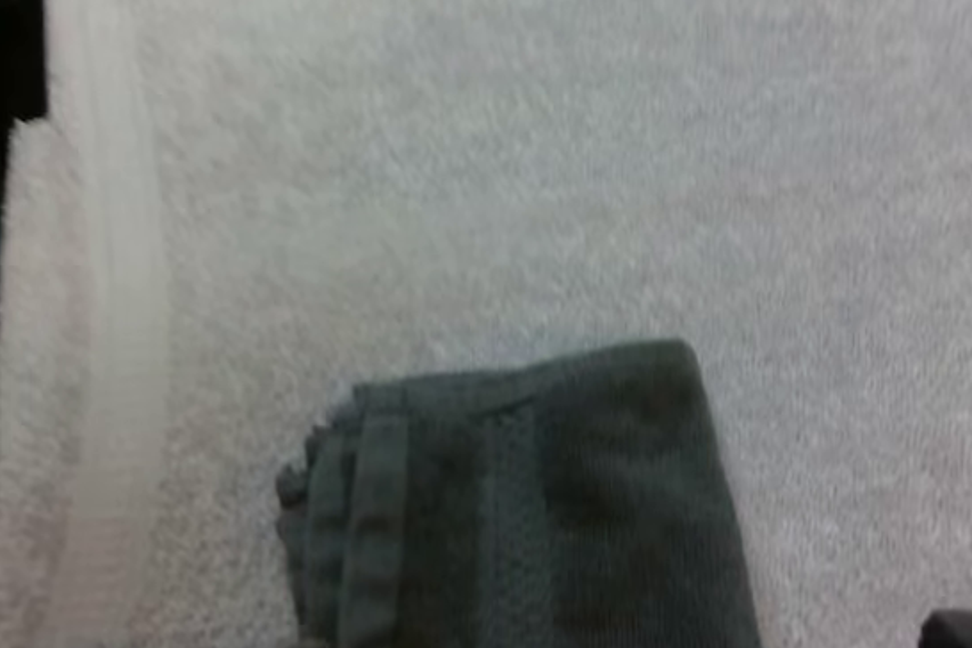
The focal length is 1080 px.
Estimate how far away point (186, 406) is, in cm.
39.7
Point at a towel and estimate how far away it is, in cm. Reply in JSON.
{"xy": [536, 550], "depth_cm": 34.5}
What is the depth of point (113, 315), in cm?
41.0
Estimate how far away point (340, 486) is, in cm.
35.6
